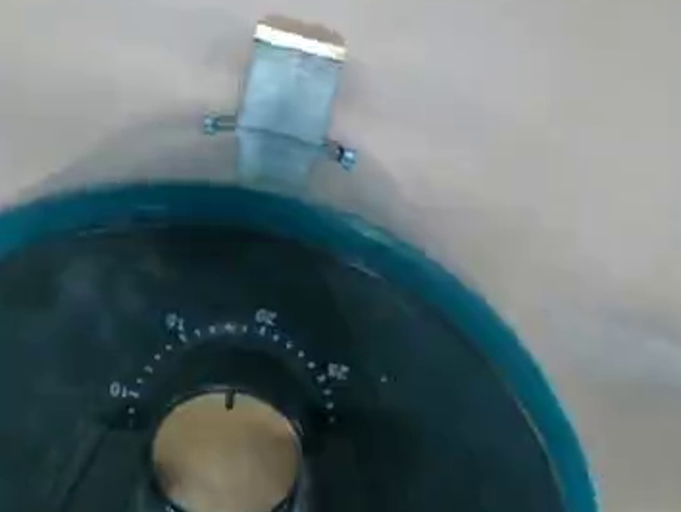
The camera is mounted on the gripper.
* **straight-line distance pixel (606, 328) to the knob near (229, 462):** 354 millimetres
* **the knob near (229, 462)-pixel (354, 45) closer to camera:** the knob near (229, 462)
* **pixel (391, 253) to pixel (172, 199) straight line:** 50 millimetres
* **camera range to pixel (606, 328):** 459 millimetres
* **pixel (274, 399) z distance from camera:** 156 millimetres
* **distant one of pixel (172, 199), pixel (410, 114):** pixel (410, 114)
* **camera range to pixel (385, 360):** 174 millimetres
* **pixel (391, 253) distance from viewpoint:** 168 millimetres
